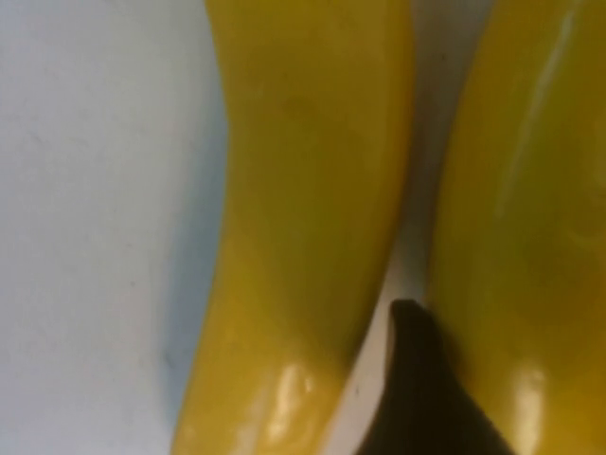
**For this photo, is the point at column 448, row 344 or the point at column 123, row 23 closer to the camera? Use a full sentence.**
Weighing the point at column 448, row 344 against the point at column 123, row 23 for camera distance, the nearer is the point at column 448, row 344.

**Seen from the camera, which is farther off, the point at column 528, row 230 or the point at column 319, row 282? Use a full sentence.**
Out of the point at column 528, row 230 and the point at column 319, row 282, the one further from the camera is the point at column 319, row 282.

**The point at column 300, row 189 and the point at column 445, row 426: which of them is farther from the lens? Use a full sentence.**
Between the point at column 300, row 189 and the point at column 445, row 426, the object deeper in the scene is the point at column 300, row 189.

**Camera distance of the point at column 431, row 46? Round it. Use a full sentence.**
The point at column 431, row 46 lies at roughly 0.12 m from the camera.

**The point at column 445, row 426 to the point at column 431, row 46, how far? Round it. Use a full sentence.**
The segment joining the point at column 445, row 426 and the point at column 431, row 46 has a length of 0.08 m.

